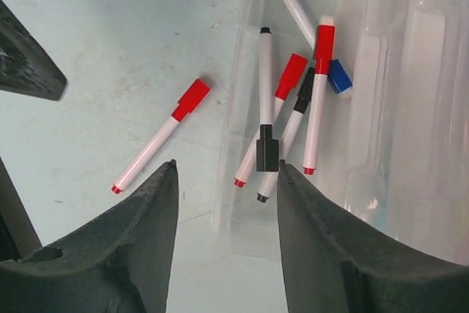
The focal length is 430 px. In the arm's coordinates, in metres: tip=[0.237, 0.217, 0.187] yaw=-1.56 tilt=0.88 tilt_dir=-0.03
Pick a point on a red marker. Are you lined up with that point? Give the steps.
Red marker: at (189, 102)
Going straight down, the gripper lands at: (218, 142)
Gap right in the picture ≈ -0.022 m
Gap up in the picture ≈ 0.030 m
Picture right, in the arm's axes = (cos(yaw), sin(yaw)) = (cos(-1.56), sin(-1.56)) = (0.011, -1.000)
Picture up, in the arm's axes = (-sin(yaw), cos(yaw)) = (1.000, 0.011)
Move = gap right * picture right + gap up * picture up = -0.022 * (0.011, -1.000) + 0.030 * (1.000, 0.011) = (0.030, 0.022) m
Target = tip + move = (0.237, 0.217) + (0.030, 0.022) = (0.267, 0.239) m
Length of the move = sqrt(0.030^2 + 0.022^2) = 0.037 m
Lined up (within 0.02 m)? 0.037 >= 0.02, so no
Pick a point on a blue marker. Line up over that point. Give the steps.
Blue marker: at (337, 77)
Going straight down, the gripper lands at: (218, 142)
Gap right in the picture ≈ 0.086 m
Gap up in the picture ≈ 0.048 m
Picture right, in the arm's axes = (cos(yaw), sin(yaw)) = (cos(-1.56), sin(-1.56)) = (0.011, -1.000)
Picture up, in the arm's axes = (-sin(yaw), cos(yaw)) = (1.000, 0.011)
Move = gap right * picture right + gap up * picture up = 0.086 * (0.011, -1.000) + 0.048 * (1.000, 0.011) = (0.049, -0.085) m
Target = tip + move = (0.237, 0.217) + (0.049, -0.085) = (0.286, 0.132) m
Length of the move = sqrt(0.049^2 + (-0.085)^2) = 0.098 m
Lined up before the move (within 0.02 m)? 0.098 >= 0.02, so no
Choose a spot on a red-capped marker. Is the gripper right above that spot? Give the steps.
Red-capped marker: at (291, 77)
Going straight down, the gripper lands at: (218, 142)
Gap right in the picture ≈ 0.052 m
Gap up in the picture ≈ 0.048 m
Picture right, in the arm's axes = (cos(yaw), sin(yaw)) = (cos(-1.56), sin(-1.56)) = (0.011, -1.000)
Picture up, in the arm's axes = (-sin(yaw), cos(yaw)) = (1.000, 0.011)
Move = gap right * picture right + gap up * picture up = 0.052 * (0.011, -1.000) + 0.048 * (1.000, 0.011) = (0.049, -0.051) m
Target = tip + move = (0.237, 0.217) + (0.049, -0.051) = (0.286, 0.166) m
Length of the move = sqrt(0.049^2 + (-0.051)^2) = 0.071 m
Lined up (within 0.02 m)? 0.071 >= 0.02, so no
